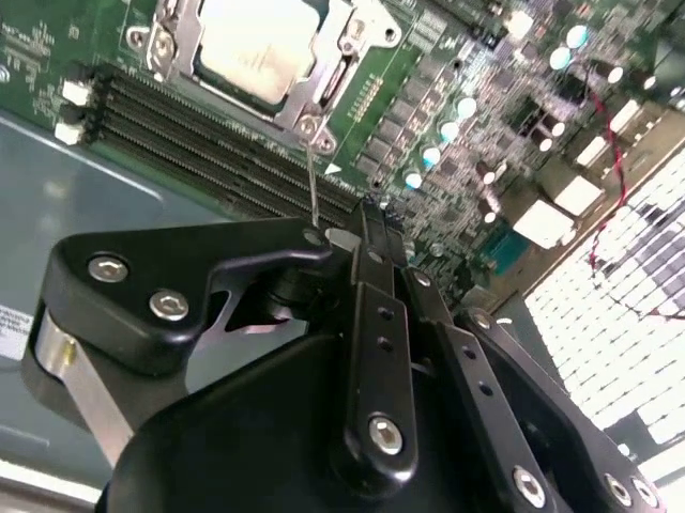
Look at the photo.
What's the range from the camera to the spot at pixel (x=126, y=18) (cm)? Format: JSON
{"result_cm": 17.9}
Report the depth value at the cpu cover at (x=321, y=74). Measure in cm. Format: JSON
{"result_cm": 18.2}
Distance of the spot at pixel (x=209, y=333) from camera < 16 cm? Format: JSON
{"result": true}
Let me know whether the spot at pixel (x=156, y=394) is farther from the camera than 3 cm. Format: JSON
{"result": true}
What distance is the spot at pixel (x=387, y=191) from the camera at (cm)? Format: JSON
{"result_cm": 21.8}
